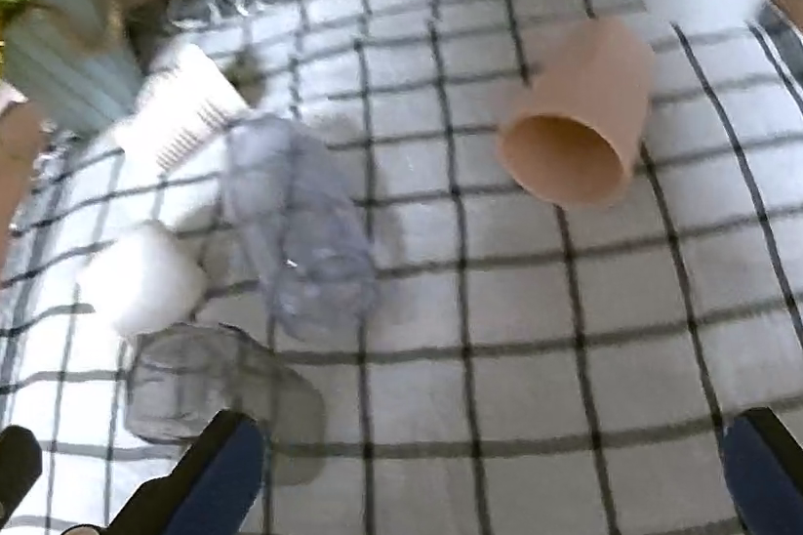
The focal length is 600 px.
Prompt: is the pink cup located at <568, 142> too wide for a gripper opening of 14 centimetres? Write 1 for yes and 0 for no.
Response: 0

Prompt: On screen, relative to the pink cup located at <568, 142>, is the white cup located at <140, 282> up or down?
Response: Down.

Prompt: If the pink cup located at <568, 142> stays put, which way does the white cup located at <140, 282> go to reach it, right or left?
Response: Right.

